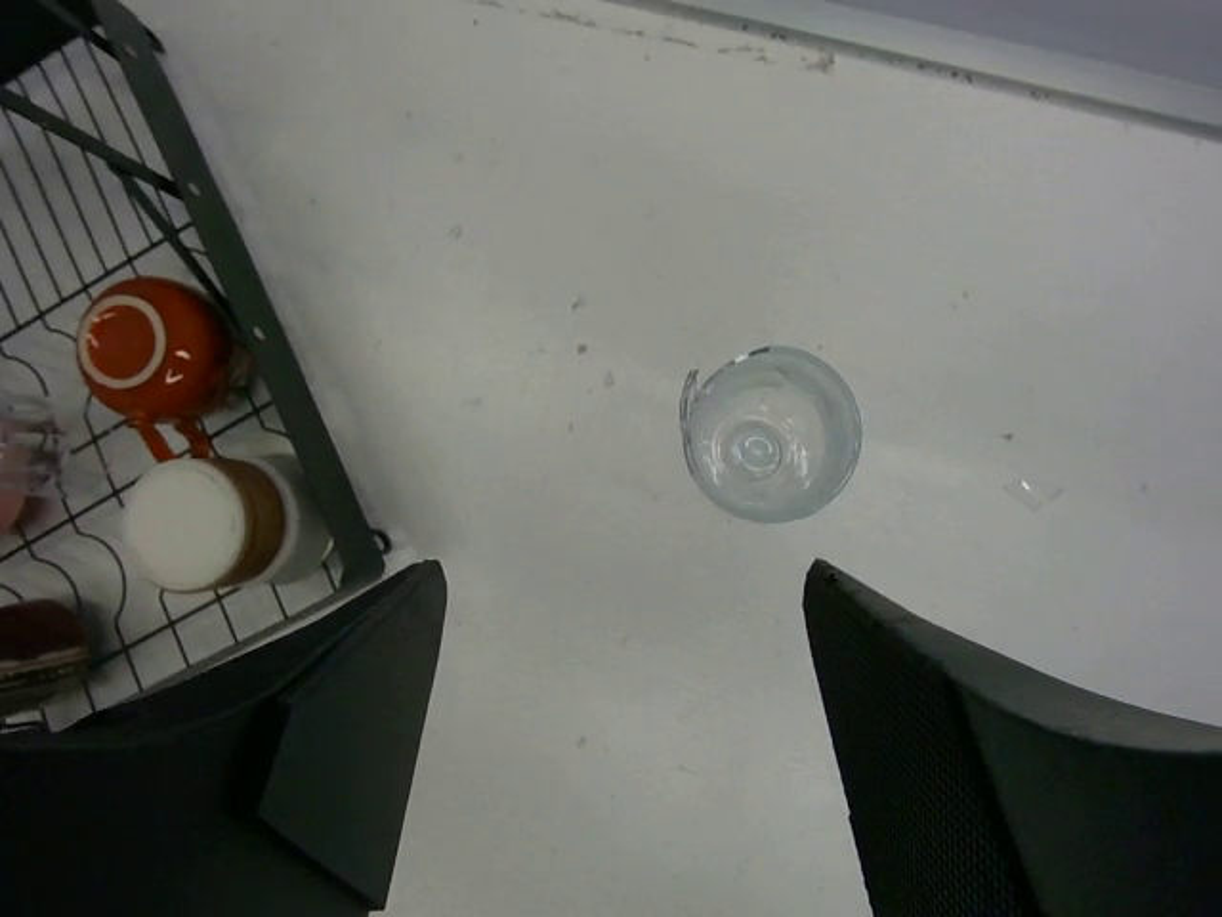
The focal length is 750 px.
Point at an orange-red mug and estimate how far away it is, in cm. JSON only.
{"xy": [159, 358], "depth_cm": 39.2}
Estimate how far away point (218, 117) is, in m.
0.479
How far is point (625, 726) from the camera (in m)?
0.440
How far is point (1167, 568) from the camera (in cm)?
40.3
